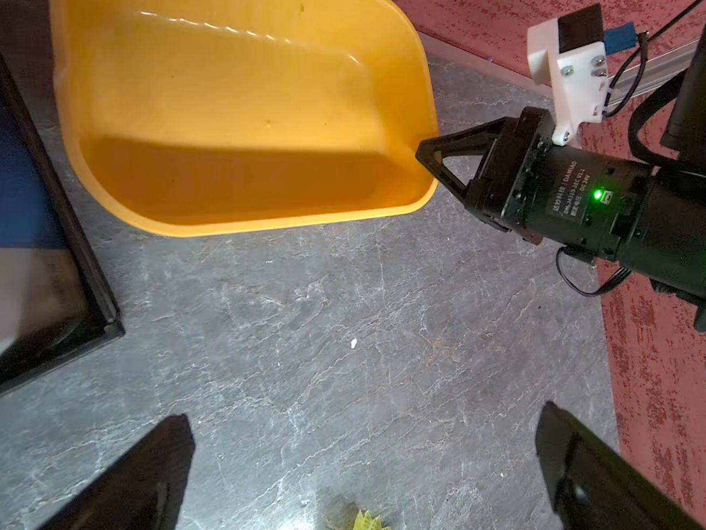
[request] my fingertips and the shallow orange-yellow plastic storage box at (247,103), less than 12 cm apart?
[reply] No.
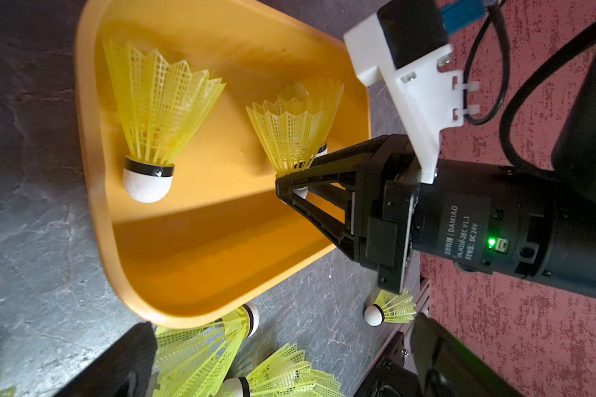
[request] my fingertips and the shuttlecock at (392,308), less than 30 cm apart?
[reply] No.
